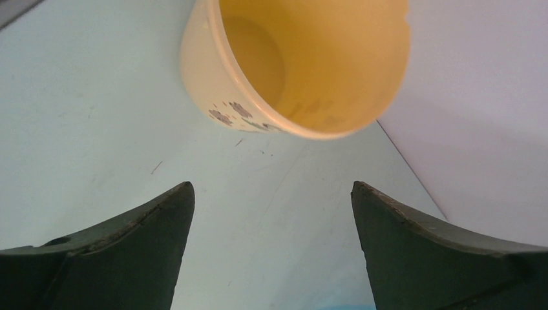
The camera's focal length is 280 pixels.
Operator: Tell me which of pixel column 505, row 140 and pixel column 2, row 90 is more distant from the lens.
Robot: Pixel column 505, row 140
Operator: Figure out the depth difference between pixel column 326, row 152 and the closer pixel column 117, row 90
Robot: About 0.185 meters
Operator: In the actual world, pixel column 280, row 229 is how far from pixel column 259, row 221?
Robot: About 0.051 meters
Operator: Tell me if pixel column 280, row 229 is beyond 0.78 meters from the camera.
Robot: No
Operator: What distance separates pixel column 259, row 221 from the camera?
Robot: About 0.509 meters
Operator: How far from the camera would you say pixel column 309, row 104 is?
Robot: About 0.424 meters
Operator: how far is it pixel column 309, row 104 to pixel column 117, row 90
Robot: About 0.279 meters
